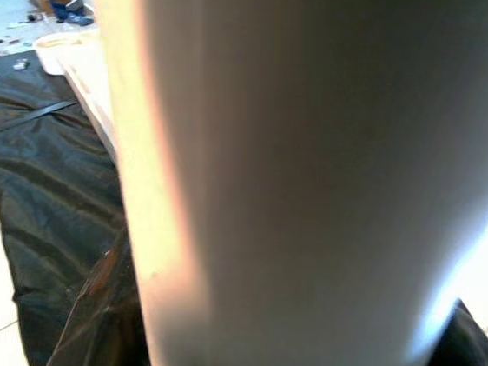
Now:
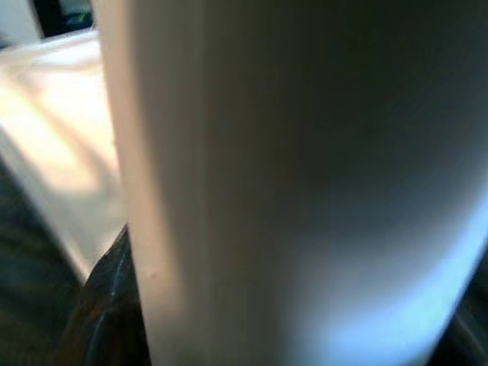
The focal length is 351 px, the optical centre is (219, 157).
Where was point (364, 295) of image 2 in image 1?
out of view
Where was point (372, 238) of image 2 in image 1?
out of view
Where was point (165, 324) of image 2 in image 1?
moved
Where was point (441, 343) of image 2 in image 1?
on the gripper
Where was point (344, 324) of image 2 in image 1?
out of view
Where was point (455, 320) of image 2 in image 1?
on the gripper
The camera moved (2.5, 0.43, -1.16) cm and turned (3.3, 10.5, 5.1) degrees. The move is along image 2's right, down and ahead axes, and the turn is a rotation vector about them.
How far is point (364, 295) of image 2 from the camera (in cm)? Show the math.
In image 1: out of view, so can't triangulate
Estimated depth ~ 5.9 cm
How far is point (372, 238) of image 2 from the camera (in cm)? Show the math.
In image 1: out of view, so can't triangulate
Estimated depth ~ 5.4 cm
